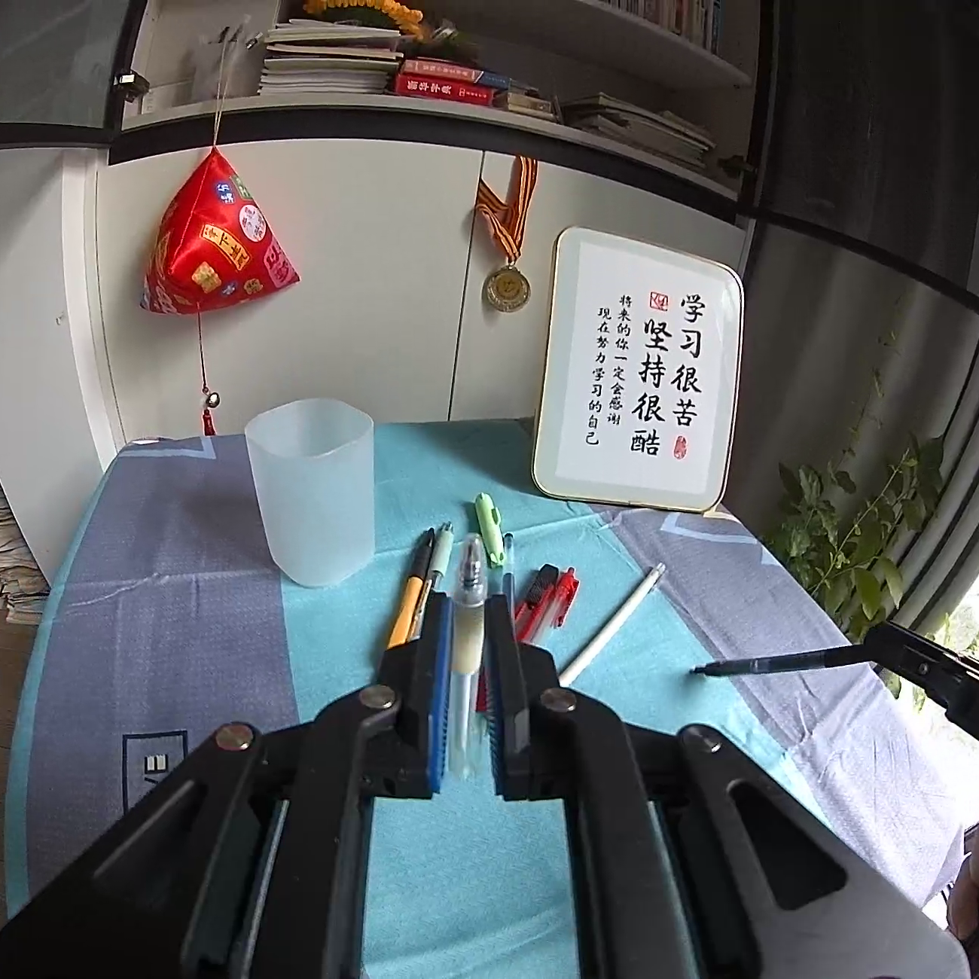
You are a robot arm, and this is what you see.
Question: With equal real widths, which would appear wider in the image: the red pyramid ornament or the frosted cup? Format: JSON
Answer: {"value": "the frosted cup"}

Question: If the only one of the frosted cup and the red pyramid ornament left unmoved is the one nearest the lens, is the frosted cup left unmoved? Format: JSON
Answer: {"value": "yes"}

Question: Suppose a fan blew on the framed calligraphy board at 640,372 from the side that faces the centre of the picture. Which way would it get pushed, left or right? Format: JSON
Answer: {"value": "right"}

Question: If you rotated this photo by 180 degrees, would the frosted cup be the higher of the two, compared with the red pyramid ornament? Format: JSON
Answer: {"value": "yes"}

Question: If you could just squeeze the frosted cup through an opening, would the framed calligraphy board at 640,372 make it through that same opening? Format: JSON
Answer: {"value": "no"}

